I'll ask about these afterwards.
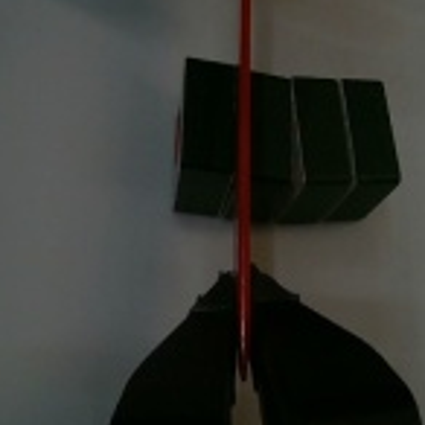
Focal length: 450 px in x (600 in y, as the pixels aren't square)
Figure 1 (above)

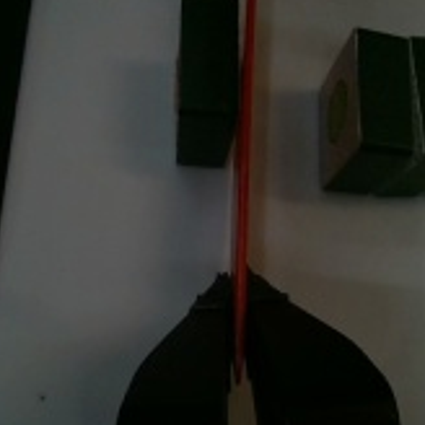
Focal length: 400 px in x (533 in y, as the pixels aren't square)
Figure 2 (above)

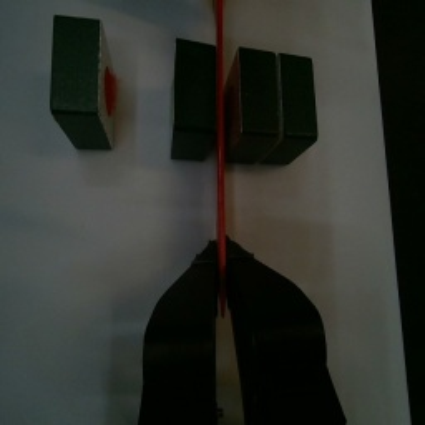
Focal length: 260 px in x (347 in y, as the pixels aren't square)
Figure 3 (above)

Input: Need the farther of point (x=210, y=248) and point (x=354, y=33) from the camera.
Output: point (x=354, y=33)
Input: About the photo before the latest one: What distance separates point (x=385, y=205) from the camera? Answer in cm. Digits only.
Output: 16.6
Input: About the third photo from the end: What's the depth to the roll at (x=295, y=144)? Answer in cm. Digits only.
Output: 17.2
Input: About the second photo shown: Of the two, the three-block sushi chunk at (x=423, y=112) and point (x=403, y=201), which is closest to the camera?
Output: three-block sushi chunk at (x=423, y=112)
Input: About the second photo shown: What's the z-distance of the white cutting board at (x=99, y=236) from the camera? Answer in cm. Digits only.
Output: 15.3
